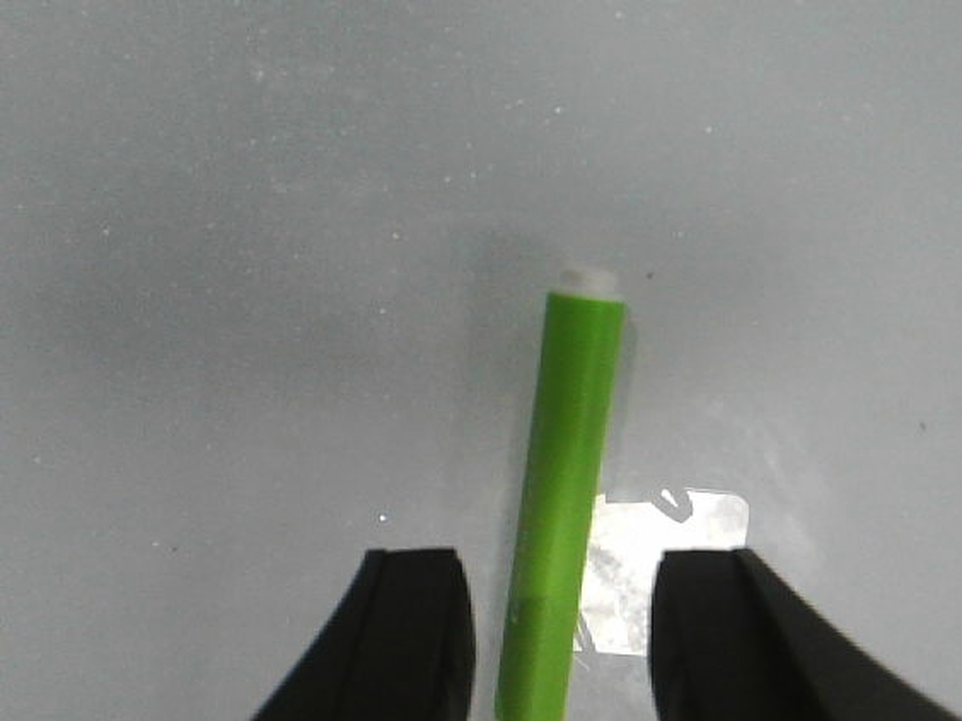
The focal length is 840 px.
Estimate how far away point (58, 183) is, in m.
0.170
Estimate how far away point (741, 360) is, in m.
0.180
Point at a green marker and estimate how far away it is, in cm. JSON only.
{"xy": [585, 314], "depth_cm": 16.1}
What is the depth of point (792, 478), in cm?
18.4
